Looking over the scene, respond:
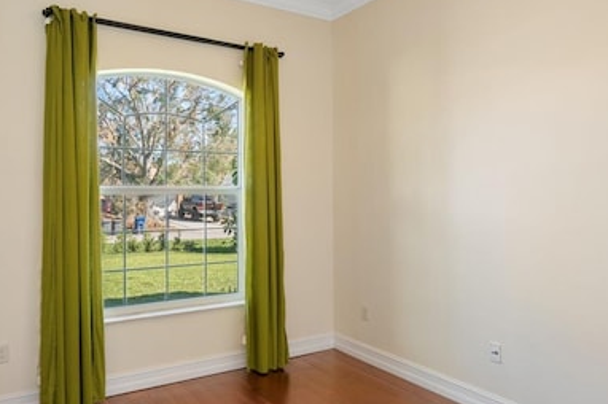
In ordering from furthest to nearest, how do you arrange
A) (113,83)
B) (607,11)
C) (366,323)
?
(366,323), (113,83), (607,11)

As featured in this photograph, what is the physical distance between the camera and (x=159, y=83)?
3.27 m

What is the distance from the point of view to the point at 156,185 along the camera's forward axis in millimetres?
3264

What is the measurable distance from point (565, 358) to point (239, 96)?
8.58 ft

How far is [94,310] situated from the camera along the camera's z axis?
275 cm

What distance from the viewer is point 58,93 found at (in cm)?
263

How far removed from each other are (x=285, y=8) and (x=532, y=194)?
7.54ft

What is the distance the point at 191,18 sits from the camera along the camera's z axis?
10.8 feet

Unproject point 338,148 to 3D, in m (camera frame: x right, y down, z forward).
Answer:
(0.27, -0.45, 4.02)

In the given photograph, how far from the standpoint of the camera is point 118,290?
10.3 feet

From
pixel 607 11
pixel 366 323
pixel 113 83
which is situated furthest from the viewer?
pixel 366 323

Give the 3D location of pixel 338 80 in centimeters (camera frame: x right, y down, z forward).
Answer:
(27, -102, 401)

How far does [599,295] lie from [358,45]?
237cm

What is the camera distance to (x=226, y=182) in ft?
11.9

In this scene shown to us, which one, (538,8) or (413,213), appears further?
(413,213)

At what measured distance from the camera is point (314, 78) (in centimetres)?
398

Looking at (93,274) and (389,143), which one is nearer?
(93,274)

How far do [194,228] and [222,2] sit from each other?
1694 millimetres

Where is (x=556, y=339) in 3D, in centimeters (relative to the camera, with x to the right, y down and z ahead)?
(130, 72, 266)

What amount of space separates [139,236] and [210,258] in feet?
1.96

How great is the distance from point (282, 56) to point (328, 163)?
0.96 m

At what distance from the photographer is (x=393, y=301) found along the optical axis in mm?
3558
